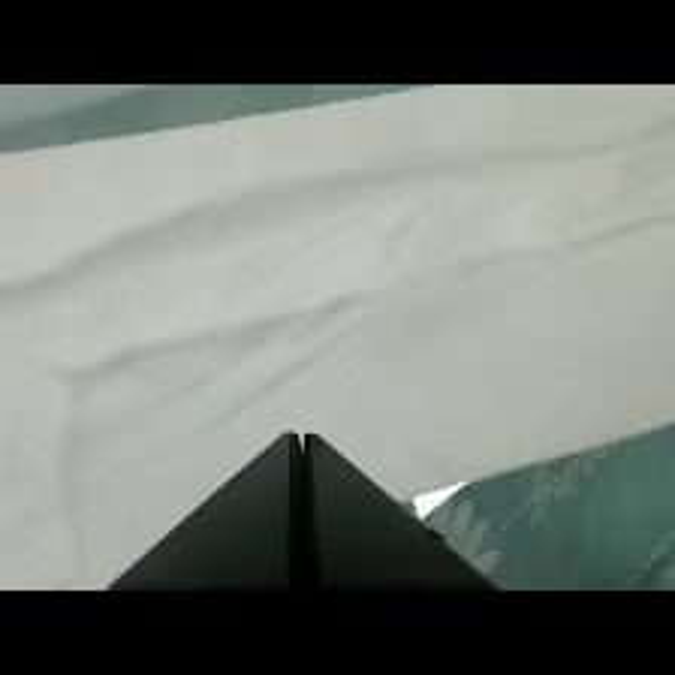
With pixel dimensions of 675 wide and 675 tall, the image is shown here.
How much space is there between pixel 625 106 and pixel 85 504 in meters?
0.408

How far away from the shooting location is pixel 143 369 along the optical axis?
0.950 feet

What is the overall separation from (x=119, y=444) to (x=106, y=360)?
34 millimetres

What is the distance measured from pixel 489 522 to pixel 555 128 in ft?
0.771

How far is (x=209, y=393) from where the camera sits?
306 mm

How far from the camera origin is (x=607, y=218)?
460 millimetres

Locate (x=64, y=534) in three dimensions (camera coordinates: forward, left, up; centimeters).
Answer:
(27.3, 9.4, -7.0)

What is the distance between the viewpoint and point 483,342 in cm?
39.8

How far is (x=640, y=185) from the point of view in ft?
1.570

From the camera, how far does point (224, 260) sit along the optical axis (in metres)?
0.310

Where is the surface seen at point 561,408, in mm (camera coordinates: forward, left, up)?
(438, -149, -36)

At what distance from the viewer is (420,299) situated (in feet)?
1.221

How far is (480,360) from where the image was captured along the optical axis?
39.7cm

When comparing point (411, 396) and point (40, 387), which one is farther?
point (411, 396)

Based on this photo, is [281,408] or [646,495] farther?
[646,495]

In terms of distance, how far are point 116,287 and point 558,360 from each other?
27.3cm

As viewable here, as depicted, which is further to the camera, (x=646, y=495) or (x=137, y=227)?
(x=646, y=495)

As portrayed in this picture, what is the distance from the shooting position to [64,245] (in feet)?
0.895

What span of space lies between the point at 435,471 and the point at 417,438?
0.022 meters

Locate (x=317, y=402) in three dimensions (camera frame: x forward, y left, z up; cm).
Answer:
(33.7, -0.2, -2.5)

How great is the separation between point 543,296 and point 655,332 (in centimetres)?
11.8
